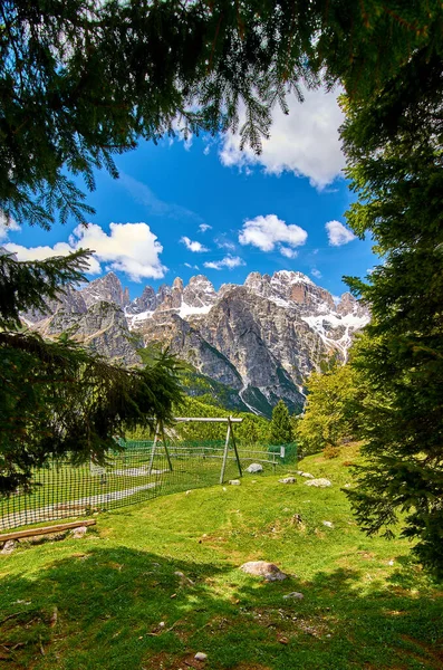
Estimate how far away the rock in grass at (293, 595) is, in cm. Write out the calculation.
Opposite edges: (283, 595), (303, 595)
Actual span ≈ 33.2 cm
Span in pixels = 303 - 283 = 20 px
Focal length ≈ 330 px
Distance = focal length * actual span / span in pixels = 330 * 33.2 / 20 = 547.8 cm
